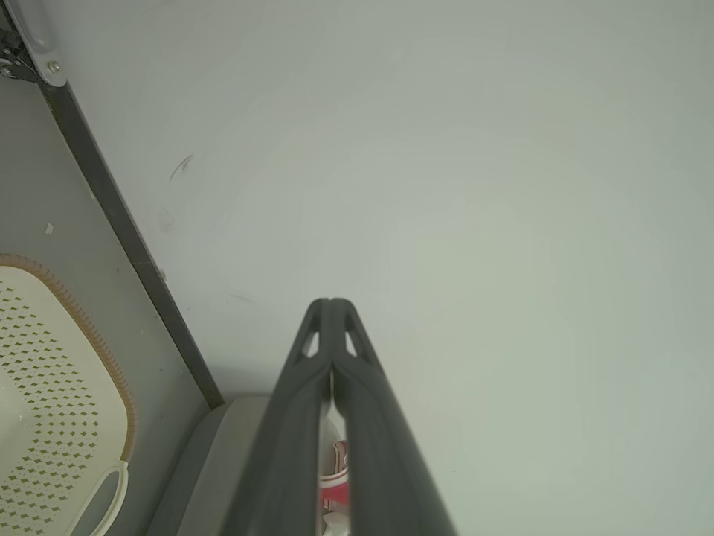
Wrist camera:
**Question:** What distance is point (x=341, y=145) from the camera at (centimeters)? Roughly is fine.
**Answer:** Roughly 50 cm.

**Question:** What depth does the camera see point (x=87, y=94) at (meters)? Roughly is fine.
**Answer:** Roughly 0.48 m.

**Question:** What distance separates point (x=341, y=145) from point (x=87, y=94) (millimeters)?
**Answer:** Roughly 371 mm.

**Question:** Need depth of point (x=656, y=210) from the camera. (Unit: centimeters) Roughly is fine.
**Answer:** Roughly 52 cm.

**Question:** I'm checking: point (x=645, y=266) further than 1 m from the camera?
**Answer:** Nope.

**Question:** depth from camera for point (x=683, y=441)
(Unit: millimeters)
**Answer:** Roughly 812 mm.

